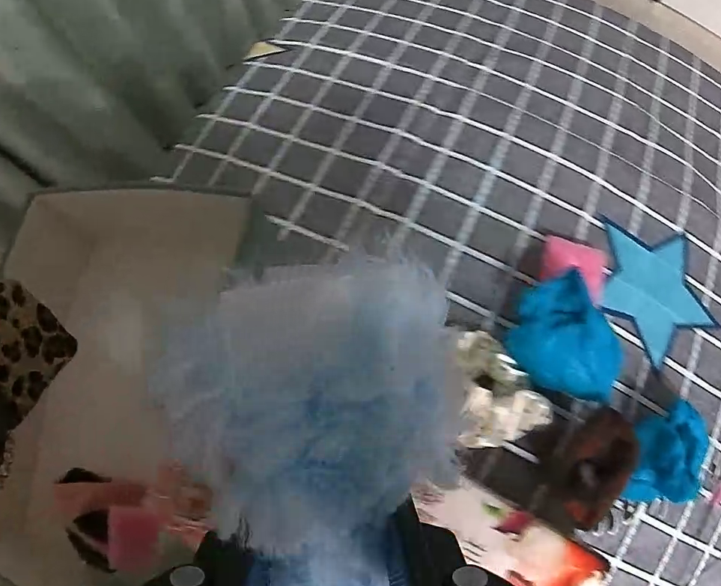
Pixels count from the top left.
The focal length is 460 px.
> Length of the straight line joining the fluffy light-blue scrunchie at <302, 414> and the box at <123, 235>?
About 34.1 centimeters apart.
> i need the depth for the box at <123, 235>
About 36.1 centimeters from the camera.
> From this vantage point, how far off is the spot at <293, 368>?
The camera is 9.3 centimeters from the spot at <293, 368>.
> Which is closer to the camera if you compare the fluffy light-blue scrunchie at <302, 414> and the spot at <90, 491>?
The fluffy light-blue scrunchie at <302, 414> is closer to the camera.
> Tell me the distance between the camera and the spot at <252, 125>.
40.5 centimeters.
